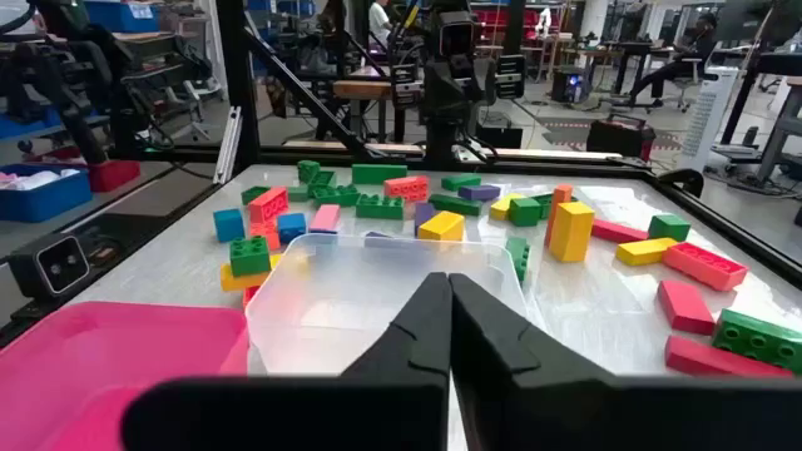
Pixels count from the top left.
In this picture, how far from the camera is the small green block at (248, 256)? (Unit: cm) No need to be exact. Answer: 35
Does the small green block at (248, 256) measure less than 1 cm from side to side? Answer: No.
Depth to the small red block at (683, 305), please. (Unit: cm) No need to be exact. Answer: 37
